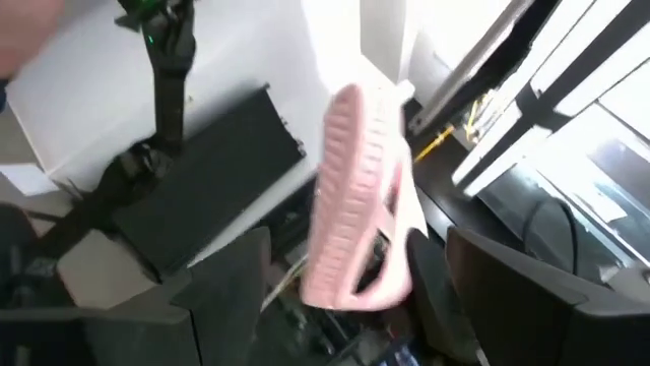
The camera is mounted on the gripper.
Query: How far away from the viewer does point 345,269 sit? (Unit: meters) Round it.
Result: Looks like 0.14 meters.
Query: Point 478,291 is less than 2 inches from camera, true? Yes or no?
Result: no
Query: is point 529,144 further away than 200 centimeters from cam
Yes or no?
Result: no
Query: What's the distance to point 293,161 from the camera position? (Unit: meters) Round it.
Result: Estimated at 3.64 meters.
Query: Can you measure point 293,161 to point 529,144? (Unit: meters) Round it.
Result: Somewhere around 2.55 meters.
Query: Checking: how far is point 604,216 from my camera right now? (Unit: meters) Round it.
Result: That's 2.01 meters.
